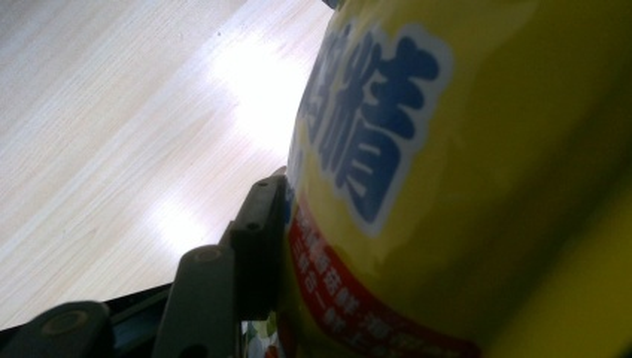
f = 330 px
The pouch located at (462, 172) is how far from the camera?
About 4.9 cm from the camera.
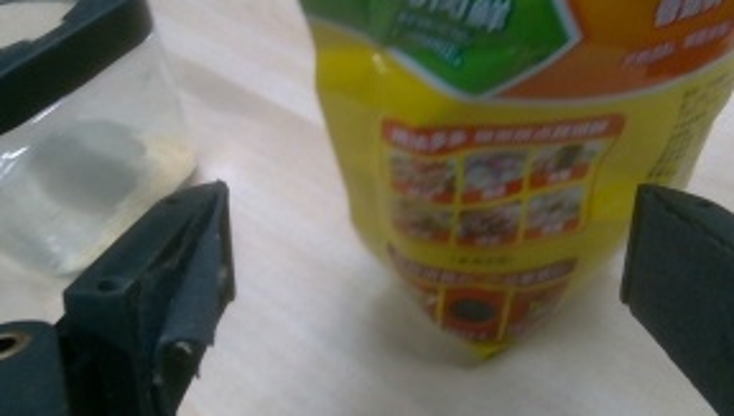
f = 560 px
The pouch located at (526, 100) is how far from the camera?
About 9.9 cm from the camera.
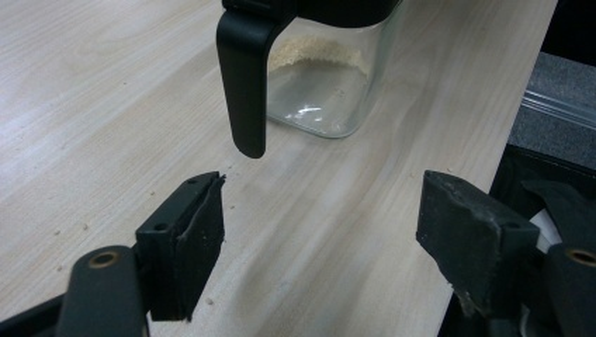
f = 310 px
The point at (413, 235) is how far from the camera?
About 13.6 cm from the camera.
